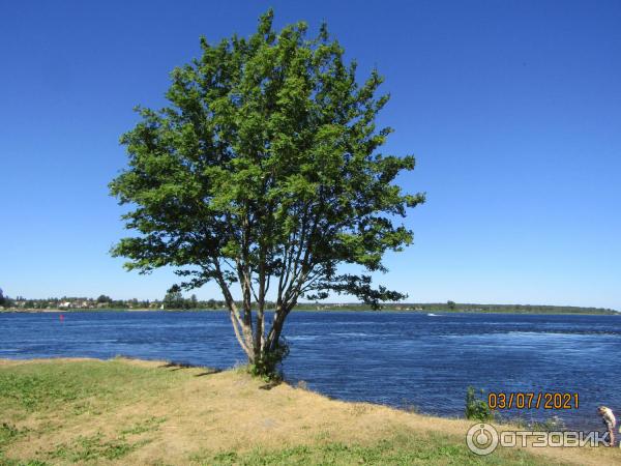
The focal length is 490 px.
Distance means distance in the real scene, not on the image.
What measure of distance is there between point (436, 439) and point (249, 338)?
10.6 meters

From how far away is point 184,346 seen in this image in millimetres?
63062

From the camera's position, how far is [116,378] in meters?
24.6

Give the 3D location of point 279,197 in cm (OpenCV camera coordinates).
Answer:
(-128, -150, 2048)

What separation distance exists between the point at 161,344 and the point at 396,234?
54.2m

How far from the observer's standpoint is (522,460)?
1235 cm

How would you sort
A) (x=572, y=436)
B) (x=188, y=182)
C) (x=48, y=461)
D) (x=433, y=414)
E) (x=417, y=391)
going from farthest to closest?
1. (x=417, y=391)
2. (x=433, y=414)
3. (x=188, y=182)
4. (x=572, y=436)
5. (x=48, y=461)

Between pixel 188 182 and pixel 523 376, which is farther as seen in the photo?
pixel 523 376

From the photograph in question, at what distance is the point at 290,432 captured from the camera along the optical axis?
15.5 metres

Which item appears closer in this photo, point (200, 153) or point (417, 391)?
point (200, 153)

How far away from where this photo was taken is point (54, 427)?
16953 millimetres

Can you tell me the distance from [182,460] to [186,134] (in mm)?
13289

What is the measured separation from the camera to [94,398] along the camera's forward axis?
815 inches

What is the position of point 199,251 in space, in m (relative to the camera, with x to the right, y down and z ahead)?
(-5.24, 0.85, 23.02)

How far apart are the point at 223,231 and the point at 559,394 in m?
25.0

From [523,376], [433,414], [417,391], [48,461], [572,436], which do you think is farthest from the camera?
[523,376]

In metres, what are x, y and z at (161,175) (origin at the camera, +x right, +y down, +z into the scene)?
(-6.65, -2.57, 21.91)

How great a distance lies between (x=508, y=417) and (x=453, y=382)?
1292 centimetres

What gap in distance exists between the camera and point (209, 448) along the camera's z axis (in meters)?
14.2

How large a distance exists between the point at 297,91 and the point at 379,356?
1635 inches

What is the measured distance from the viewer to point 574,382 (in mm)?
38531

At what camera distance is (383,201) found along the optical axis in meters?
20.2

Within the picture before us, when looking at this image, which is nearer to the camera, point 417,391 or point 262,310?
point 262,310
